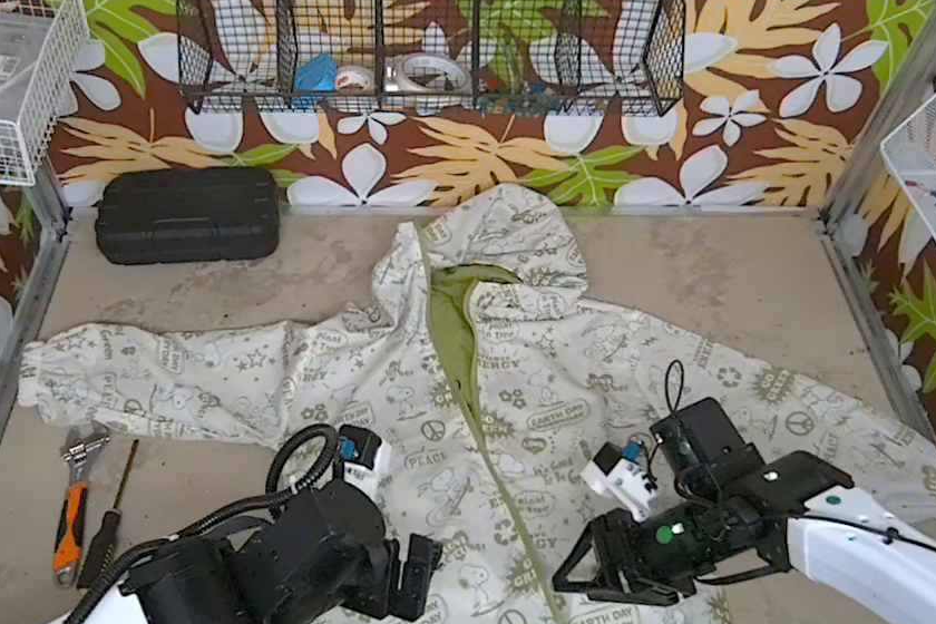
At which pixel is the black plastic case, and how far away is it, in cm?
(144, 215), 116.1 cm
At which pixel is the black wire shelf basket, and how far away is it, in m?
(313, 20), 0.977 m
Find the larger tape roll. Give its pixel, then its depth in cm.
(449, 74), 99.5 cm
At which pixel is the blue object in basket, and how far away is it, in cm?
(321, 74), 94.4 cm
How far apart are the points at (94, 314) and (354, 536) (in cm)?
69.9
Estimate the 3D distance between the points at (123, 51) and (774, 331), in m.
0.944
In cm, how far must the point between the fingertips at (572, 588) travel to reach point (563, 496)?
15.0
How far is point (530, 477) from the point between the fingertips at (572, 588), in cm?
17.5
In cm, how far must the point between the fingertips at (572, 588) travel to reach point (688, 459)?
19.0
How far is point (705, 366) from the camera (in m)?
1.052
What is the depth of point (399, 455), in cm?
97.3
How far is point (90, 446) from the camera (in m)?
0.974
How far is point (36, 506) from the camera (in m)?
0.930
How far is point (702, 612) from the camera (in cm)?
85.0
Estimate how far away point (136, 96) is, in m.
1.112
